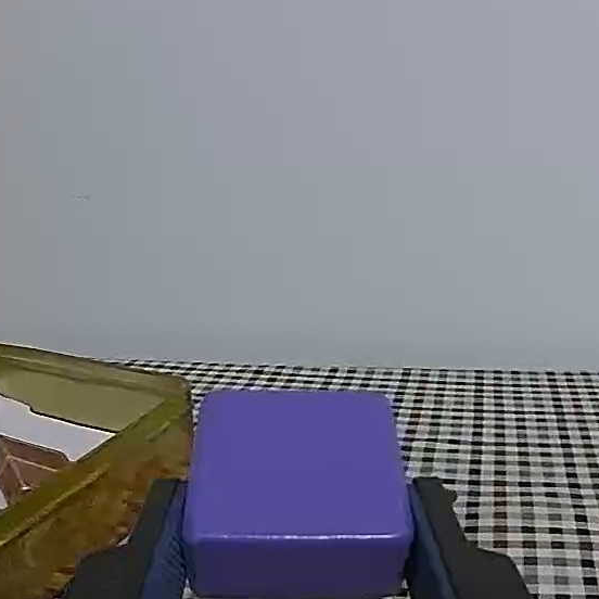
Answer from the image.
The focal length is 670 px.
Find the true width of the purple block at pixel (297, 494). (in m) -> 0.039
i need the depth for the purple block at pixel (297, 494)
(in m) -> 0.116
